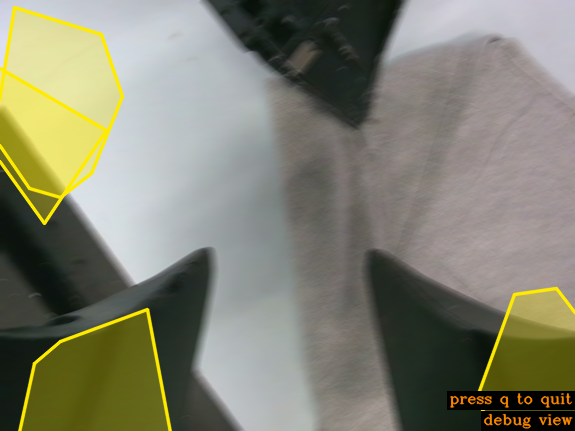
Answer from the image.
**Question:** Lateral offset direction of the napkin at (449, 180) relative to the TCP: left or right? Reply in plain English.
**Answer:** In this image, the napkin at (449, 180) sits on the gripper's right.

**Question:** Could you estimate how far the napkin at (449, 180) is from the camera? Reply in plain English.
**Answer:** The photo places the napkin at (449, 180) at a depth of 216 millimetres.

